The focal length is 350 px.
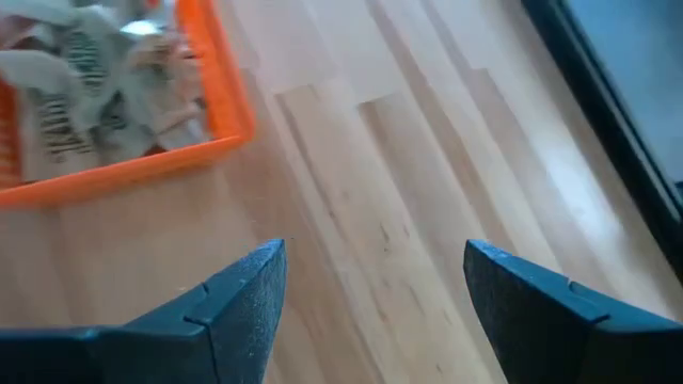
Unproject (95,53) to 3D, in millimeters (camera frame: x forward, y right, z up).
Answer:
(163, -119, 67)

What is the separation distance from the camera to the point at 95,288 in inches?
6.34

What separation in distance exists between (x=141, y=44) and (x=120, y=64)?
20 mm

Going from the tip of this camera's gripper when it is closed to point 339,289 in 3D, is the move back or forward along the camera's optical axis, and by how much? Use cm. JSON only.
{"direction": "forward", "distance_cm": 8.5}

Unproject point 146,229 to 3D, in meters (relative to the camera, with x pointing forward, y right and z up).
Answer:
(0.173, -0.100, -0.018)

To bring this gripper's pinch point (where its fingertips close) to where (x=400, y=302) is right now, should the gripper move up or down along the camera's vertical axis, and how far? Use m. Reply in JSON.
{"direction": "down", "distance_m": 0.045}

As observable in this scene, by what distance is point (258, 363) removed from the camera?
3.25 inches

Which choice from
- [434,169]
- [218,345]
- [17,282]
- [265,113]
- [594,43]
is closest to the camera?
[218,345]

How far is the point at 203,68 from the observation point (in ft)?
0.589

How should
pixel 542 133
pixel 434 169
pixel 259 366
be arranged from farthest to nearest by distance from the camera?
pixel 542 133, pixel 434 169, pixel 259 366

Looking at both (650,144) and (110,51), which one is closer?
(110,51)

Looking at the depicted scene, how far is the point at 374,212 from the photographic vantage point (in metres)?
0.210

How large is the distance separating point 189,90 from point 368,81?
4.38 inches

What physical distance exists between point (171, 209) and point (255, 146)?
0.185ft

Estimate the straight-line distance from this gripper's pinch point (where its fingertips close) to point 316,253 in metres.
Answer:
0.091

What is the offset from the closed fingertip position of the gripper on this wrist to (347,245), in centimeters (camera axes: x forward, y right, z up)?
(9.2, -1.0, -1.2)

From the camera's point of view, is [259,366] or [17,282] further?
[17,282]

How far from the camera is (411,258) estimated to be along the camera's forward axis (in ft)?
0.689

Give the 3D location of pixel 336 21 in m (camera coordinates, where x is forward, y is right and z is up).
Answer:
(0.236, -0.006, 0.117)

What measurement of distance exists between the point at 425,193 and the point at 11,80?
8.29 inches

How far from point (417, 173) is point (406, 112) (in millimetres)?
43

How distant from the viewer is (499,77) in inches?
10.40

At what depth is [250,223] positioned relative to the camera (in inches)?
7.42

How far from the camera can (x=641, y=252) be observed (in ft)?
0.859

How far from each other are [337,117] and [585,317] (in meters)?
0.179

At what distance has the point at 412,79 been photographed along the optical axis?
0.241 meters

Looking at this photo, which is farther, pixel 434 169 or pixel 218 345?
pixel 434 169
